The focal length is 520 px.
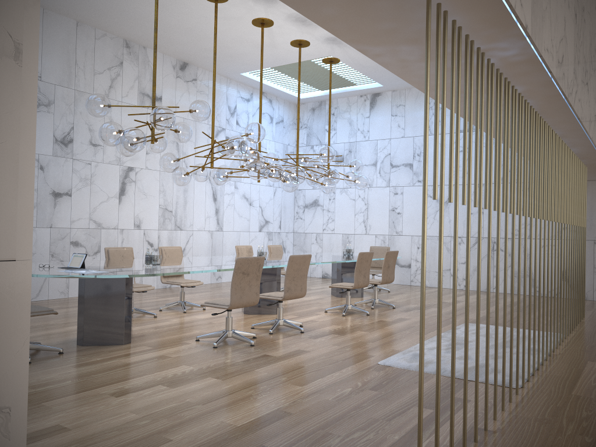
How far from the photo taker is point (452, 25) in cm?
278

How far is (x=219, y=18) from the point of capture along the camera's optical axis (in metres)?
9.07

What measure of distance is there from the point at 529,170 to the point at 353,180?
15.9 ft

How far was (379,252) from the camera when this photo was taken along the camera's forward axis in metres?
11.7

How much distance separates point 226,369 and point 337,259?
4277 mm

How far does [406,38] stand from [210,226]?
9502mm

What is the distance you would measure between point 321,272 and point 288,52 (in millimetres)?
6257

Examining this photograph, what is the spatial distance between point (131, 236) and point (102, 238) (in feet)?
2.16

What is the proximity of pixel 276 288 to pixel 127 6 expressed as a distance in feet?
17.5

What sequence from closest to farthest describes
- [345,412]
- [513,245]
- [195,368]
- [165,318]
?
[345,412], [513,245], [195,368], [165,318]

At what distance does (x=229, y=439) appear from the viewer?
3.18m

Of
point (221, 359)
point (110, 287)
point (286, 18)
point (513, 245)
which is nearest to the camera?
point (513, 245)

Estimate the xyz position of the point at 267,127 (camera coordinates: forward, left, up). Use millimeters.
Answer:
(13969, 827, 2607)

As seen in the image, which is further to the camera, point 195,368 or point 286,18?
point 286,18

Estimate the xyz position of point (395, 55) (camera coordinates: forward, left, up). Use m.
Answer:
(3.50, -0.66, 1.14)

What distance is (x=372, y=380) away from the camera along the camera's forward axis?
453 centimetres

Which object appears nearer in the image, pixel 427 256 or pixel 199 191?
pixel 199 191

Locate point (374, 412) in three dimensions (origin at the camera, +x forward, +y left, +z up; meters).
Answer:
(3.71, -0.55, -1.36)

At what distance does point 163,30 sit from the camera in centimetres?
968

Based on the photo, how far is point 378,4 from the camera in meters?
2.72

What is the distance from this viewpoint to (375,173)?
44.6 feet

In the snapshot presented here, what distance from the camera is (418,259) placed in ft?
42.2
